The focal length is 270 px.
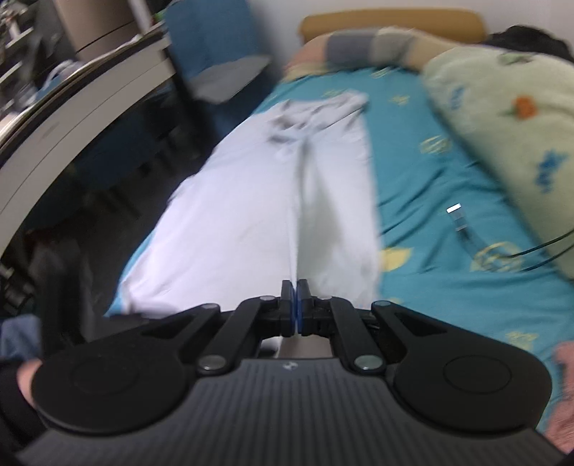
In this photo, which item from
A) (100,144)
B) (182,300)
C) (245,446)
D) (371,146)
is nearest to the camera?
(245,446)

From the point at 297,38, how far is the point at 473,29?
2.833ft

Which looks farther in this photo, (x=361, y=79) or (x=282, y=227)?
(x=361, y=79)

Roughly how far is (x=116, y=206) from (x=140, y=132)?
536 millimetres

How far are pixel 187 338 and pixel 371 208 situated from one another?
350mm

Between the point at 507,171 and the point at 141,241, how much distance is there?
134.6cm

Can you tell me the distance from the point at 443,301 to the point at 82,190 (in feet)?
6.122

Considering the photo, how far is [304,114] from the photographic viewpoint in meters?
0.634

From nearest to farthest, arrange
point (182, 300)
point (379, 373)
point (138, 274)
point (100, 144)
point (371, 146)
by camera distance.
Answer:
point (379, 373), point (182, 300), point (138, 274), point (371, 146), point (100, 144)

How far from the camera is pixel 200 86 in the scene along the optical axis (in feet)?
3.233

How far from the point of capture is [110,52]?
1.944ft

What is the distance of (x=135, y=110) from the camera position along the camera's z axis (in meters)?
1.084

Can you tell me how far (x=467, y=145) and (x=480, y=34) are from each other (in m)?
0.786

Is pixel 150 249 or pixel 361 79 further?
pixel 361 79

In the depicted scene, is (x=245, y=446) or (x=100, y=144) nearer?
(x=245, y=446)

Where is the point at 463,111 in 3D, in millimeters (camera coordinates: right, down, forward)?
(305, -201, 374)

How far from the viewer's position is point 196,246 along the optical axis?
17.14 inches

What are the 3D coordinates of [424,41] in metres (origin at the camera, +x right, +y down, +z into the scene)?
(0.422, -0.587, 0.629)

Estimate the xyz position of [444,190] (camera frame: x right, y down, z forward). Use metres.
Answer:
(0.245, -0.055, 0.379)

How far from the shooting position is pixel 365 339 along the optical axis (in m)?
0.067

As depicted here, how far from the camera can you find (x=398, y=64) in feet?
2.317

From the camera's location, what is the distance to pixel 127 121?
3.455 feet

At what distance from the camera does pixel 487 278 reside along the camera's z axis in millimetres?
266
